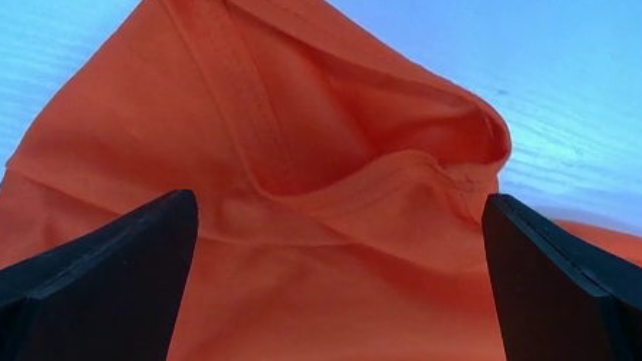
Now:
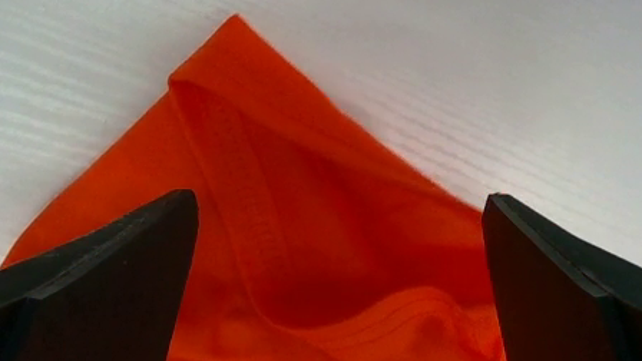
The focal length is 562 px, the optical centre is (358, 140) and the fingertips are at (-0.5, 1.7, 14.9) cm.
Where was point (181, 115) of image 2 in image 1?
[167, 0]
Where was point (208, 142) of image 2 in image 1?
[196, 29]
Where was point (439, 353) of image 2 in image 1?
[429, 218]
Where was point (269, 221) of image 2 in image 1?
[262, 105]
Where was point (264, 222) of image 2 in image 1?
[257, 107]
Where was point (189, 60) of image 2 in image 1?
out of view
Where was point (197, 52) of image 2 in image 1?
out of view
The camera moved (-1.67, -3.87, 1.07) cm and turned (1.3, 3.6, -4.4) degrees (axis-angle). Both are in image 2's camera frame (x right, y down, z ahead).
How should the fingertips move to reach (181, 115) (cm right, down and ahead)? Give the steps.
Match in image 1: (167, 0)
Lens distortion: small
Corrected for the turn = (167, 0) rotated by (-1.3, -3.6, 4.4) degrees = (139, -5)
Parallax in y = -5 - 115 = -120 px
Pixels from centre = -5 - 140 = -145 px
Depth = (focal length * move down - pixels from centre * move ahead) / parallax = (562 * (-3.87) - (-145) * 1.07) / (-120) = (-2174.94 - (-155.15)) / (-120) = -2019.79 / (-120) = 16.8 cm
Right of the camera = (x - centre x) * depth / focal length = (181 - 358) * 16.8 / 562 = -5.3 cm
Down from the camera = (y - centre y) * depth / focal length = (115 - 140) * 16.8 / 562 = -0.7 cm
Offset = (right, down, depth) - fingertips = (-5.3, -0.7, 16.8) - (-0.5, 1.7, 14.9) = (-4.8, -2.4, 1.9) cm
Would the fingertips close on that exact spot? no
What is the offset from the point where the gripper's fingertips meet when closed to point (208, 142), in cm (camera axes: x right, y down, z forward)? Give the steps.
Match in image 1: (196, 29)
Lens distortion: small
Corrected for the turn = (196, 29) rotated by (-1.3, -3.6, 4.4) degrees = (167, 26)
Parallax in y = 26 - 142 = -116 px
Pixels from centre = 26 - 140 = -114 px
Depth = (focal length * move down - pixels from centre * move ahead) / parallax = (562 * (-3.87) - (-114) * 1.07) / (-116) = (-2174.94 - (-121.98)) / (-116) = -2052.96 / (-116) = 17.7 cm
Right of the camera = (x - centre x) * depth / focal length = (208 - 358) * 17.7 / 562 = -4.7 cm
Down from the camera = (y - centre y) * depth / focal length = (142 - 140) * 17.7 / 562 = 0.1 cm
Offset = (right, down, depth) - fingertips = (-4.7, 0.1, 17.7) - (-0.5, 1.7, 14.9) = (-4.2, -1.6, 2.8) cm
Would the fingertips close on that exact spot? no
